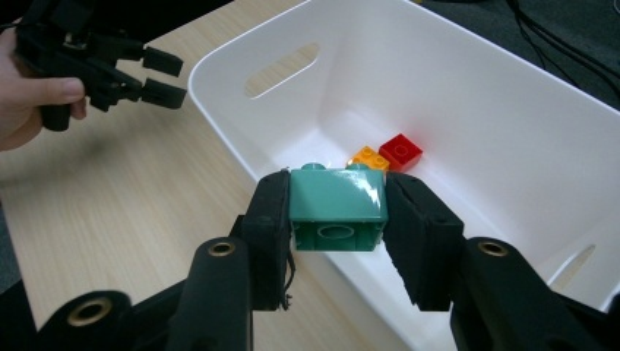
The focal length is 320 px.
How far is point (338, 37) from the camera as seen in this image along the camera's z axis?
0.299 m

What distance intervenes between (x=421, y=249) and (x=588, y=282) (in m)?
0.141

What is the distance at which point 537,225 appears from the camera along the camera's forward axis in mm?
249

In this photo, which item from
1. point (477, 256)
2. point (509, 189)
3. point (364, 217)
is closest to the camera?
point (477, 256)

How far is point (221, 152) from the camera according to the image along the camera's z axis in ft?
1.204

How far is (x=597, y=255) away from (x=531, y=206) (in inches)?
3.38

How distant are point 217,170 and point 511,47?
59.15 inches

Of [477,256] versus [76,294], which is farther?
[76,294]

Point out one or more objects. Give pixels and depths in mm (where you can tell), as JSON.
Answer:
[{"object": "white bin", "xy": [513, 132], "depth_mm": 238}, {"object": "orange brick", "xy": [366, 160]}, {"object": "red brick", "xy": [401, 151], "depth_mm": 323}, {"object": "teal brick", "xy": [337, 205], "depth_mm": 97}]

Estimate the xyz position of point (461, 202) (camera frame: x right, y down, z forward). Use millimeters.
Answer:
(148, 27, 308)

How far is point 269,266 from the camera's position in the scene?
0.246 ft

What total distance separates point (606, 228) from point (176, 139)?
39.4 centimetres

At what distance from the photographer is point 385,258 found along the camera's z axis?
0.289m

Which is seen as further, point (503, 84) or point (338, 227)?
point (503, 84)

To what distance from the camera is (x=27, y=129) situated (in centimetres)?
30.3

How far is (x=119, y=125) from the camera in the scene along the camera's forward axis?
40.1cm

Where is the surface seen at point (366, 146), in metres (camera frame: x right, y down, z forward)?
(0.059, -0.029, 0.331)

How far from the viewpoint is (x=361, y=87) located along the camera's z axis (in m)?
0.338
